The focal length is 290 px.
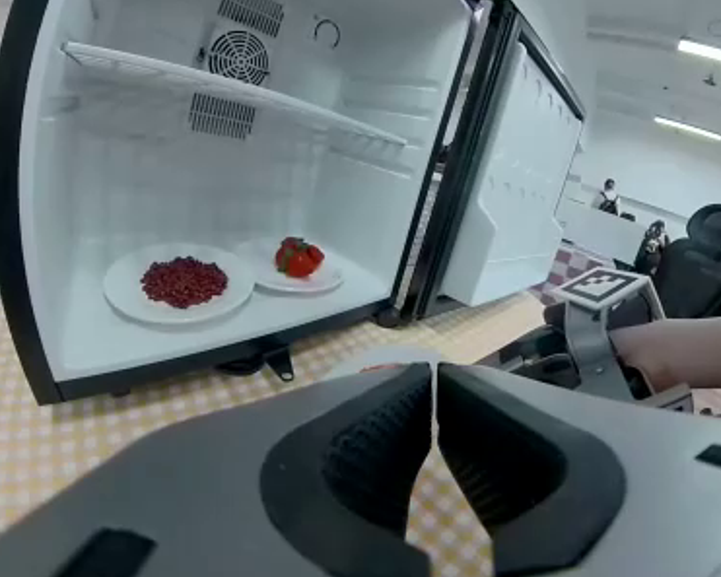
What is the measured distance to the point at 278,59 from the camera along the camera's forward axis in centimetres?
34.1

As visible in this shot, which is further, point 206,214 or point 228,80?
point 206,214

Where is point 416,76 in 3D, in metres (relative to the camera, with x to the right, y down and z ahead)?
(0.065, -0.282, 0.322)

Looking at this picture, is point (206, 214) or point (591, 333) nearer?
point (591, 333)

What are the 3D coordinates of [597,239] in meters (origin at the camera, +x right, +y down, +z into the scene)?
(1.349, -0.221, 1.329)

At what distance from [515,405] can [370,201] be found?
1.252 feet

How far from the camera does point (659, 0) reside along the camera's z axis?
985mm

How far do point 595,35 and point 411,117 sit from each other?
4222 millimetres

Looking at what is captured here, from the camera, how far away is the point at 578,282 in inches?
8.95

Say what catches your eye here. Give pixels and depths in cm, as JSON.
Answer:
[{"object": "berry plate", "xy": [187, 282], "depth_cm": 30.2}]

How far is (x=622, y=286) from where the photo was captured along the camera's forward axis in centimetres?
18.3

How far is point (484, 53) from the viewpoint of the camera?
0.266m

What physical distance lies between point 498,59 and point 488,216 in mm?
209

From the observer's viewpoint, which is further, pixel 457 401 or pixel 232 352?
pixel 232 352

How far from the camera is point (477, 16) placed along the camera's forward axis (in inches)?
9.99

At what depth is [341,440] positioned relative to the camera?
0.073 m

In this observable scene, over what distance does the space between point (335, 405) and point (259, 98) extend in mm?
242

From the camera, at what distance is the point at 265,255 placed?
424 millimetres
